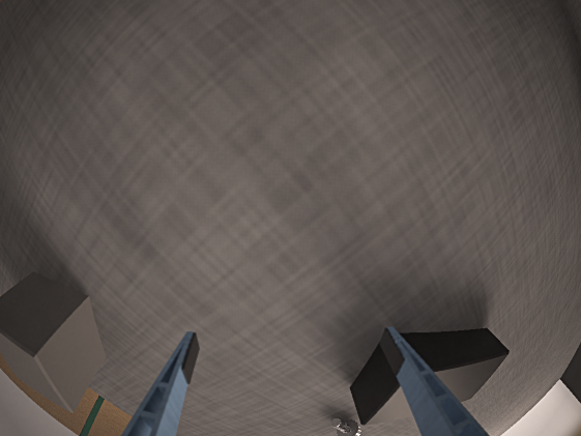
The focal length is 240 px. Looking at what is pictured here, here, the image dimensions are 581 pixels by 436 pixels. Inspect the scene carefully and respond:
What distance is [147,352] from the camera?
108 mm

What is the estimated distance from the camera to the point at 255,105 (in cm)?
8.0

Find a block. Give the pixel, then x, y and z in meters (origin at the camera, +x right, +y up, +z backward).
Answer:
(443, 354), at (0.085, -0.074, -0.100)

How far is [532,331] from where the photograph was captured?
0.517ft

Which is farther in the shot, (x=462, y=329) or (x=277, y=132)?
(x=462, y=329)

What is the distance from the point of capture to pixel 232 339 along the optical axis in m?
0.108

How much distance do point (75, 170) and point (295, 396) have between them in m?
0.177

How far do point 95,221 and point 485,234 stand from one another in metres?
0.198

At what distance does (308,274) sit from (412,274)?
5.3cm

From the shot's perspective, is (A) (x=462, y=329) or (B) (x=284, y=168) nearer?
(B) (x=284, y=168)

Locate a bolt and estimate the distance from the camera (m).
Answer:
(347, 430), 0.131 m

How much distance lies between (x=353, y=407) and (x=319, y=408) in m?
0.028

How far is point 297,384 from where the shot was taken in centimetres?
12.3

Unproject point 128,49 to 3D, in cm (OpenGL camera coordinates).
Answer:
(-6.4, 6.9, -6.6)

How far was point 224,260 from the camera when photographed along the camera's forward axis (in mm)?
95

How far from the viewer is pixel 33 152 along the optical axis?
0.070 metres

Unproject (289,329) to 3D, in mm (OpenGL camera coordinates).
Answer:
(0, -54, -109)

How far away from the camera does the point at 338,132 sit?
85 mm
